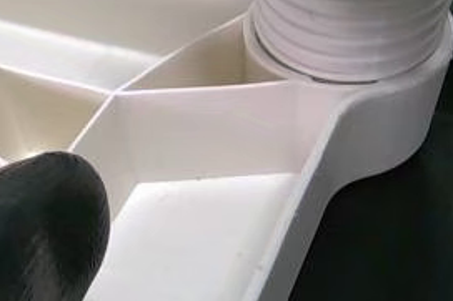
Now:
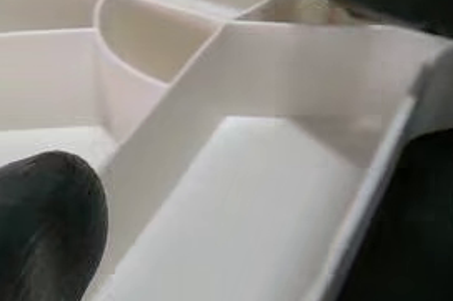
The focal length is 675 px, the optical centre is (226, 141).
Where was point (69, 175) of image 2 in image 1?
on the gripper
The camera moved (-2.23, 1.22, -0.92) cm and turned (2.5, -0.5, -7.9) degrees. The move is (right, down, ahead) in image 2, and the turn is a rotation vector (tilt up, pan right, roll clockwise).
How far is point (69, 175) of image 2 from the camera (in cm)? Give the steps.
In image 1: it moves with the camera, so can't triangulate
Depth ≈ 9.0 cm
